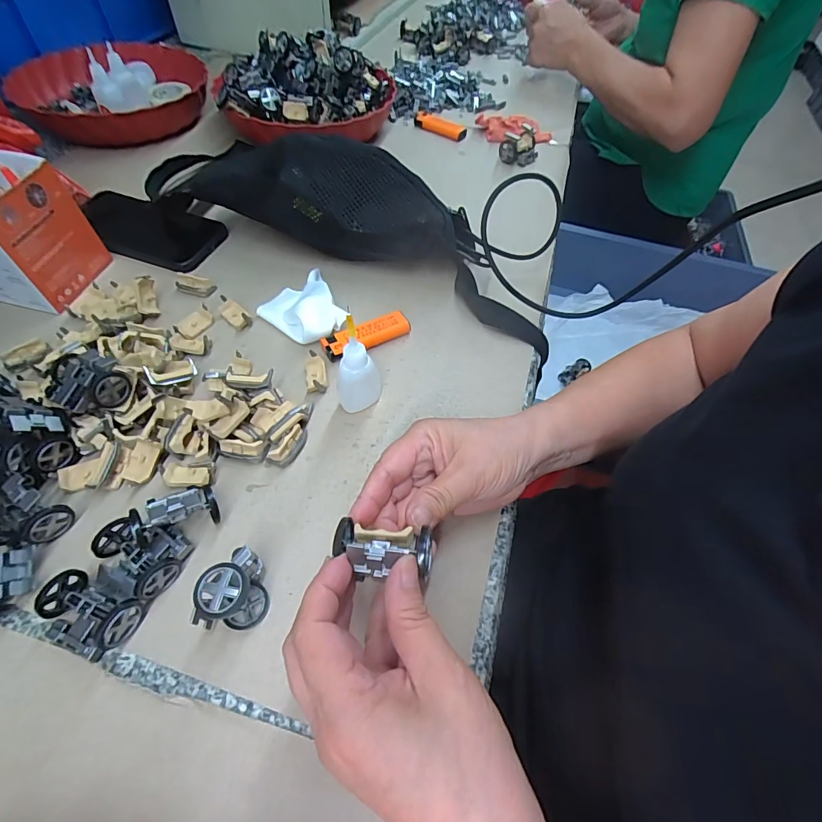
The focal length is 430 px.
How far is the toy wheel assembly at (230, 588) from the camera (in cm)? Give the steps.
Edges: (240, 546), (239, 630)
True size ≈ 4.9 cm
Apparent size = √((240 − 239)² + (630 − 546)²) = 84 px
Depth = focal length × true size / apparent size = 430 × 4.9 / 84 = 25.1 cm
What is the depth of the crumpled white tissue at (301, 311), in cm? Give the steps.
Edges: (257, 316), (320, 272)
True size ≈ 7.2 cm
Apparent size = √((320 − 257)² + (316 − 272)²) = 77 px
Depth = focal length × true size / apparent size = 430 × 7.2 / 77 = 40.2 cm
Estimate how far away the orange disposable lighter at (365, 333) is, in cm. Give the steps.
Edges: (323, 350), (408, 321)
True size ≈ 8.2 cm
Apparent size = √((408 − 323)² + (350 − 321)²) = 90 px
Depth = focal length × true size / apparent size = 430 × 8.2 / 90 = 39.2 cm
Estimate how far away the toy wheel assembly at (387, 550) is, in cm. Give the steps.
Edges: (332, 545), (432, 559)
True size ≈ 5.1 cm
Apparent size = √((432 − 332)² + (559 − 545)²) = 101 px
Depth = focal length × true size / apparent size = 430 × 5.1 / 101 = 21.7 cm
